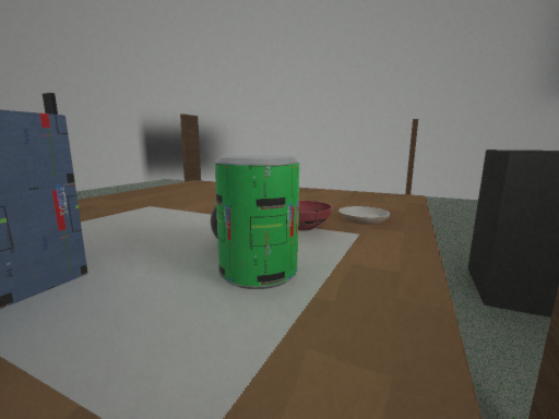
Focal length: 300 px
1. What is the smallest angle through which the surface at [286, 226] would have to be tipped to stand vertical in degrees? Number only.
0
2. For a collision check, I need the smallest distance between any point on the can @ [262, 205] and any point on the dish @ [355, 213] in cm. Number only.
18.6
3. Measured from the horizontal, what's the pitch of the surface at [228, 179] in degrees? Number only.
90
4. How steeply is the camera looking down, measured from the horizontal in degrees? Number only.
13
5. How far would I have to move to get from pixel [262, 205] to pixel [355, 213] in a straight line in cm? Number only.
32.1
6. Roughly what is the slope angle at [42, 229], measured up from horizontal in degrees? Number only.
90
